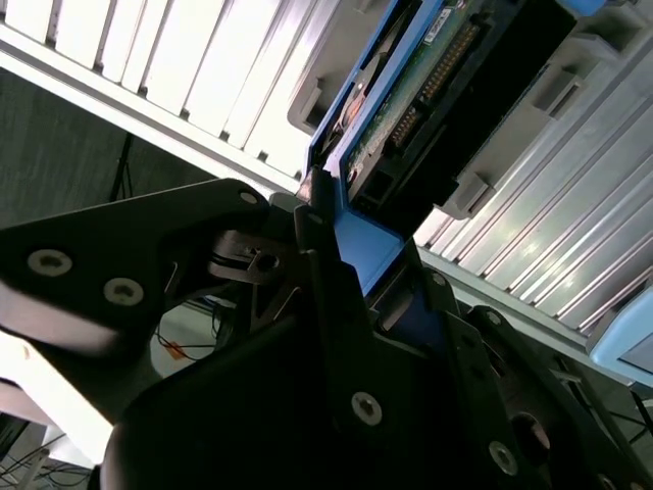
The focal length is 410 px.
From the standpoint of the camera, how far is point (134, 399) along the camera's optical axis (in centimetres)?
5.9

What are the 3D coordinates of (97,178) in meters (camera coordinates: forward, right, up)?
(1.181, -0.671, 0.190)

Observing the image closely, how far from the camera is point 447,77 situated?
0.370ft

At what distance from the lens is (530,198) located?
40.5 centimetres

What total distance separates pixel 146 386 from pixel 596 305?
1.781 feet

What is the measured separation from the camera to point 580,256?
0.443m

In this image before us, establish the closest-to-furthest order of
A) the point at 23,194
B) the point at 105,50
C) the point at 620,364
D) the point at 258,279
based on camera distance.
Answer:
the point at 258,279, the point at 105,50, the point at 620,364, the point at 23,194

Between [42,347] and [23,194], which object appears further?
[23,194]

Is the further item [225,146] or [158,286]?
[225,146]

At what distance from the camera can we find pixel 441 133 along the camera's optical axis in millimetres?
118

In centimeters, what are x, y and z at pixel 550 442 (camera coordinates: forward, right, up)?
(9.3, 5.2, -4.7)

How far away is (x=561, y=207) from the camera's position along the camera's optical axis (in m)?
0.411

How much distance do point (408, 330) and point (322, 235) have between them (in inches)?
1.42

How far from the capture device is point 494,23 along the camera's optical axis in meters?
0.104

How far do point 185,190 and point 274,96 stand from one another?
28.3cm

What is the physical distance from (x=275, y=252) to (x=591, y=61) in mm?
360

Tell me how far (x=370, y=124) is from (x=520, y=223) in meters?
0.328

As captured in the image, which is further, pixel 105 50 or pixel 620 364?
pixel 620 364

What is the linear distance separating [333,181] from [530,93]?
0.280 metres

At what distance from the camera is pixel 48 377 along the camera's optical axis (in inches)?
2.55

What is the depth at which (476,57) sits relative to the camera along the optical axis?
0.108 meters

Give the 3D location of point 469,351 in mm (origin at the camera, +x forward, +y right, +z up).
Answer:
(91, 33, -25)

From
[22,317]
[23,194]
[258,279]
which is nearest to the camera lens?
[22,317]
